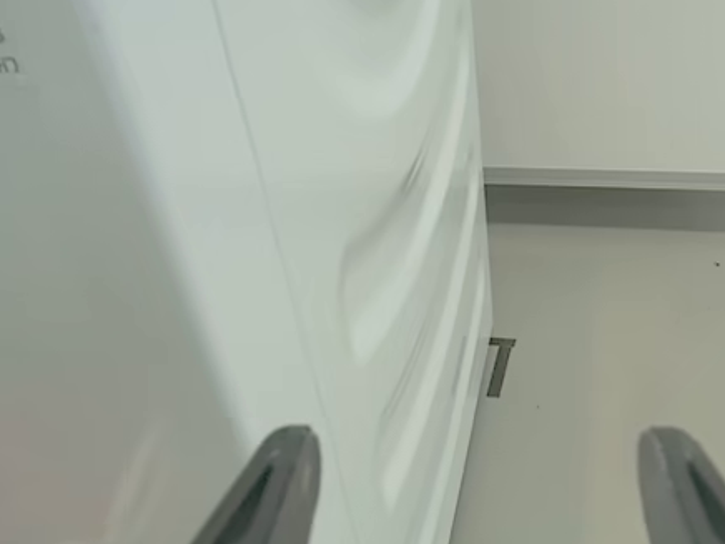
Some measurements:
measured depth of the surface at (110, 148):
20 centimeters
3D distance between the surface at (57, 333) and the surface at (659, 82):
69 centimeters
distance from camera to the surface at (659, 82):
79 centimeters
camera range to the surface at (60, 471):
28 centimeters
depth of the surface at (428, 217):
50 centimeters
larger camera distance the surface at (57, 333) or the surface at (634, 283):
the surface at (634, 283)
the surface at (225, 373) distance to camera:
24 centimeters
